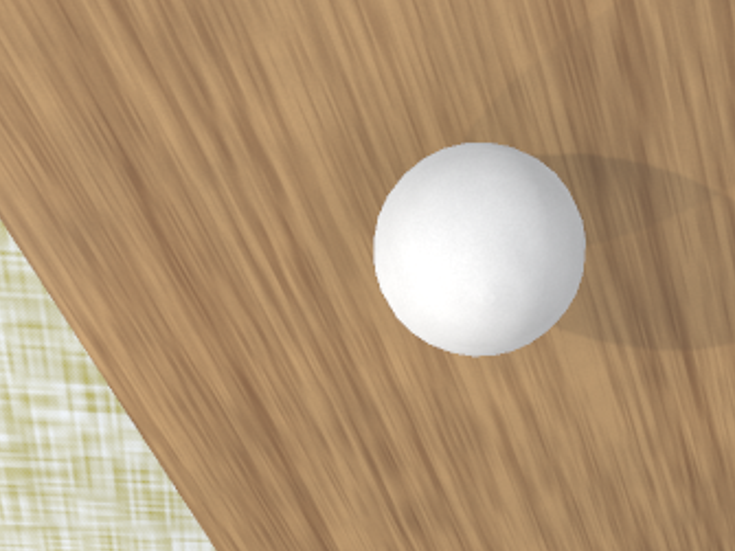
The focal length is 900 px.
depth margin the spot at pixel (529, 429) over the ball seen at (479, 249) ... 10 cm
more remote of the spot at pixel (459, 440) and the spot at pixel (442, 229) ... the spot at pixel (459, 440)
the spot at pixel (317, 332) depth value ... 34 cm
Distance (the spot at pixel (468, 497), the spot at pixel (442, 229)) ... 16 cm
